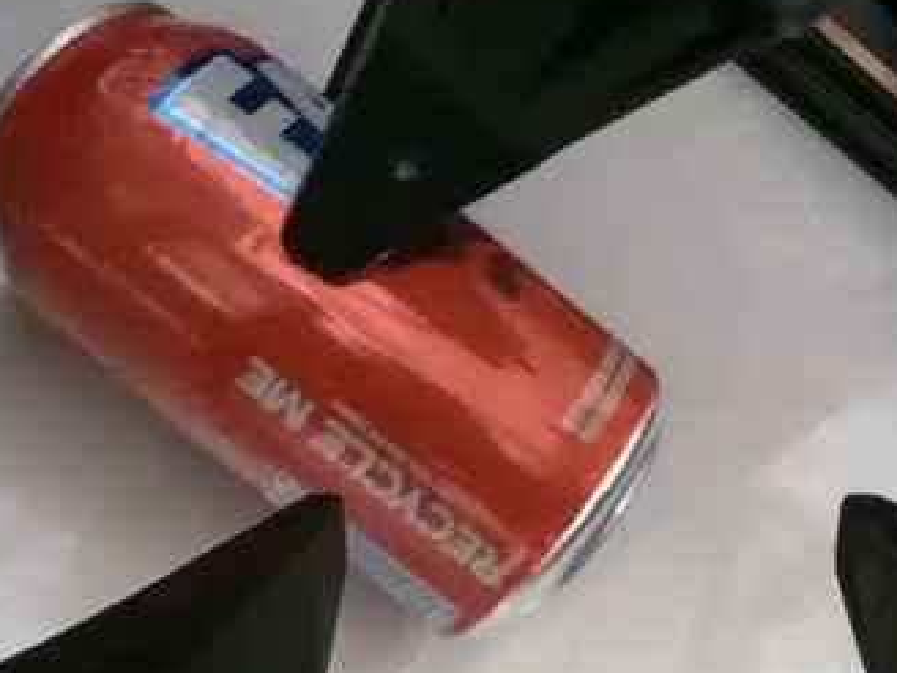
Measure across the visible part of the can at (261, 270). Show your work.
True size ≈ 11.9 cm
Opposite edges: (16, 70), (597, 544)
Size in pixels = √((597 − 16)² + (544 − 70)²) = 750 px
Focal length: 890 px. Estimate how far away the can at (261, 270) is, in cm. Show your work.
Depth = focal length × true size ÷ size in pixels = 890 × 11.9 ÷ 750 = 14.1 cm
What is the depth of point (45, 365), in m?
0.174
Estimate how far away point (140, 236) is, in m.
0.136
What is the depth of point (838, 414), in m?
0.312
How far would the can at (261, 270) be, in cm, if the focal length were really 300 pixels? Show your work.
Depth = focal length × true size ÷ size in pixels = 300 × 11.9 ÷ 750 = 4.8 cm
